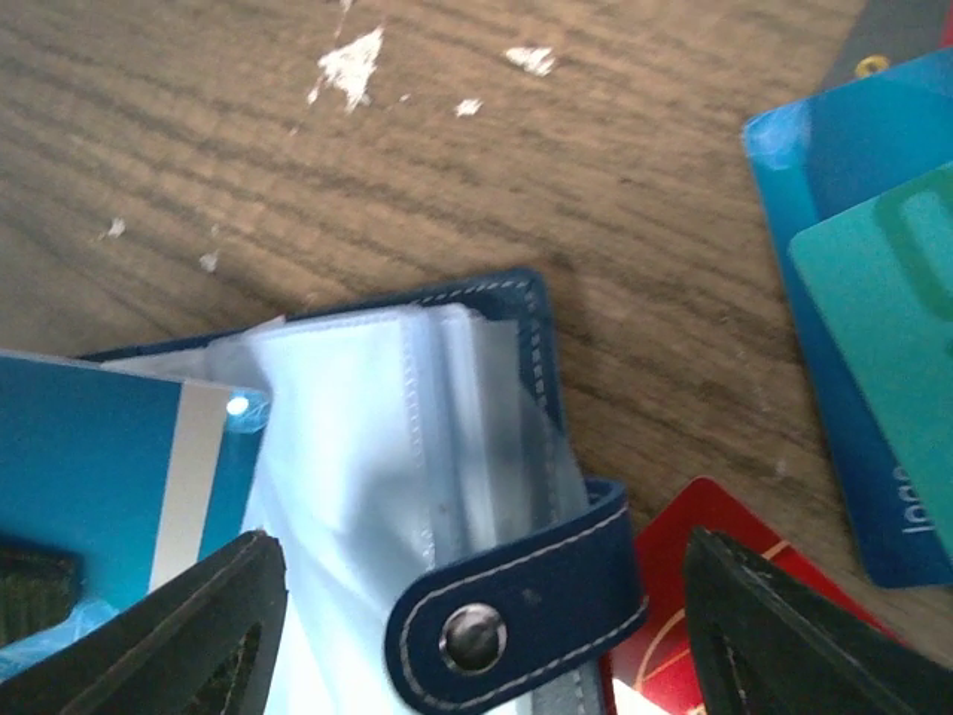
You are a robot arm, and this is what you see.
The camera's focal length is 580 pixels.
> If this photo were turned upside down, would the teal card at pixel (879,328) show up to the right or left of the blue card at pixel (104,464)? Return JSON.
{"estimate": "left"}
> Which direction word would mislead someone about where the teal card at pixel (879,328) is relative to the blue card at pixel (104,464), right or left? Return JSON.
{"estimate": "left"}
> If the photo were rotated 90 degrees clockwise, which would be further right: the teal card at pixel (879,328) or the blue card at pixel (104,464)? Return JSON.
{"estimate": "the teal card"}
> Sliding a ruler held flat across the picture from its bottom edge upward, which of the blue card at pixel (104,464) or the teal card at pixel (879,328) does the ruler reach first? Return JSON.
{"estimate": "the blue card"}
